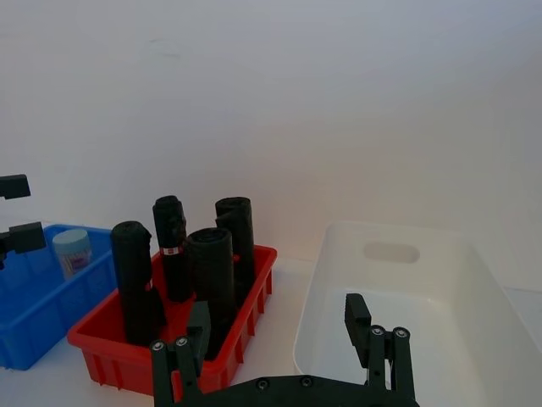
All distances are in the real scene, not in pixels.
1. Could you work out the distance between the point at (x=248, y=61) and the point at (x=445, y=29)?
around 27.8 cm
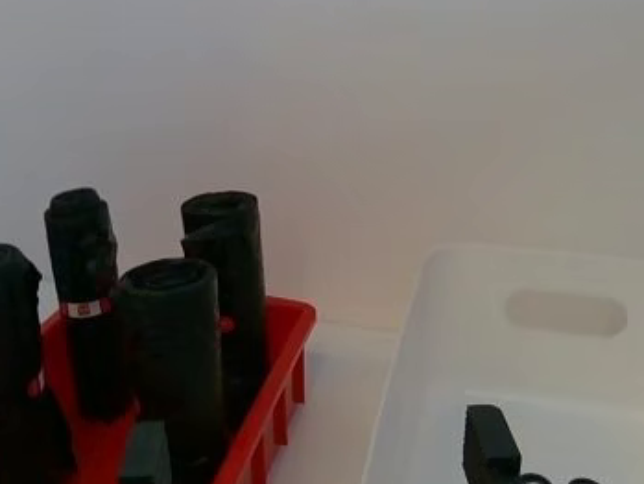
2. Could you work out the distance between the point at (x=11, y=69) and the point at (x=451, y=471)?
around 48.0 cm
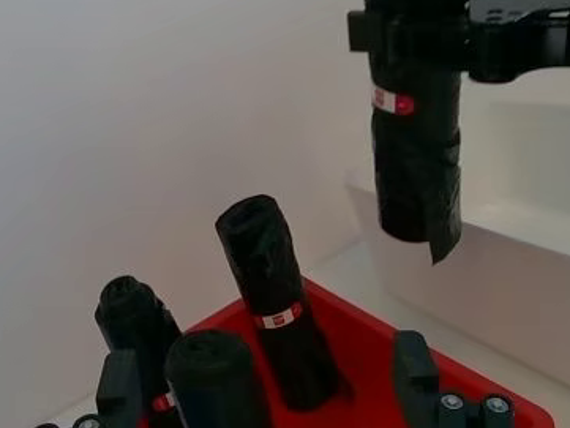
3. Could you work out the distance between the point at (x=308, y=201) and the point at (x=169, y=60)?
around 20.3 cm
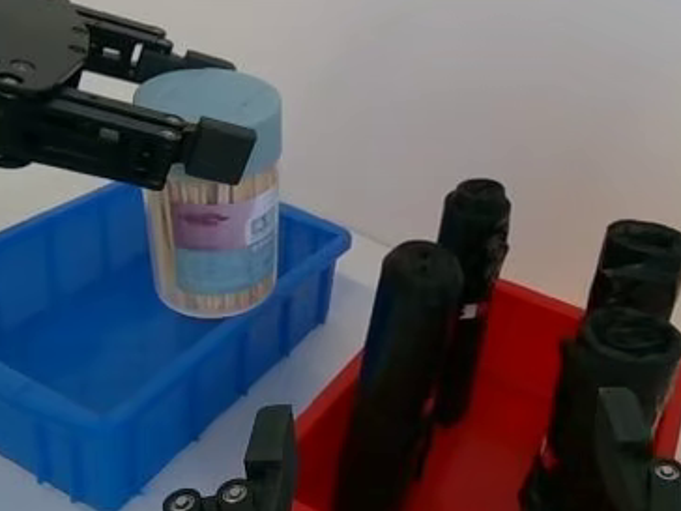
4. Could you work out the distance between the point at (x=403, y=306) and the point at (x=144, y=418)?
around 15.3 cm
